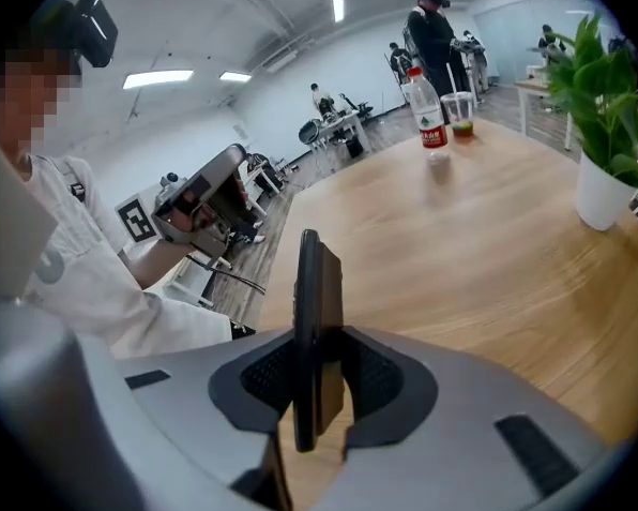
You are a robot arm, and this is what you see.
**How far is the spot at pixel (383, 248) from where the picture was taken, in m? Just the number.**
0.28

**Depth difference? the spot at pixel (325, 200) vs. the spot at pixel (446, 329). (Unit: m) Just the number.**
0.34

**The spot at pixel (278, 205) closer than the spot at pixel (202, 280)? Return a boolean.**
False

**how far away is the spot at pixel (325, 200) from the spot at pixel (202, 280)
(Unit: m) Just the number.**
3.21

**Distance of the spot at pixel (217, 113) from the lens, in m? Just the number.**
3.22

